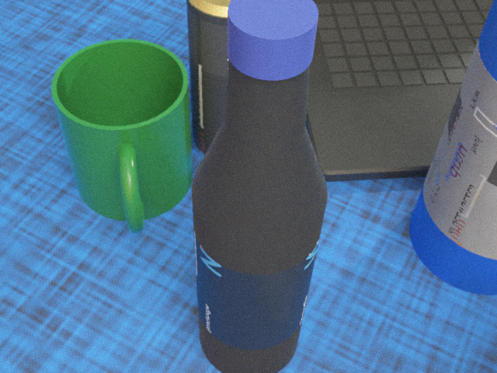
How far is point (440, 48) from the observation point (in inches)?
21.74

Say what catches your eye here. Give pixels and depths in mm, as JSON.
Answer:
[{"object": "mug", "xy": [125, 99], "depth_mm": 464}]

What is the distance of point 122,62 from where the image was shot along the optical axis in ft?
1.438

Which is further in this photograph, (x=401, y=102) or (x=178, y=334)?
(x=401, y=102)

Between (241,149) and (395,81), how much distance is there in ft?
1.015

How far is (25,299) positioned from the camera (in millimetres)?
403

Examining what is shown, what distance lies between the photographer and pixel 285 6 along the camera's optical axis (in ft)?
0.712

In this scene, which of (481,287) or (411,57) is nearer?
(481,287)

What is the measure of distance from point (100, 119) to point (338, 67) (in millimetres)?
197

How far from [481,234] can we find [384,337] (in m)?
0.085

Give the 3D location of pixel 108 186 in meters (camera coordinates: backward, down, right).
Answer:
(-0.416, 0.000, -0.089)

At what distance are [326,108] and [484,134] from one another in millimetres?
184

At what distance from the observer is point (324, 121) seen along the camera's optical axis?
1.619ft

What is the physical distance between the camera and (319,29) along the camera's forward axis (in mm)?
565

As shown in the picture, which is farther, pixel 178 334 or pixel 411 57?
pixel 411 57

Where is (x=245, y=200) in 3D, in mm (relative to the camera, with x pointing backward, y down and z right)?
(-258, 5, -1)

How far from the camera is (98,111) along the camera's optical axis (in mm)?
460

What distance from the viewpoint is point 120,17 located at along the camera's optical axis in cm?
58.6
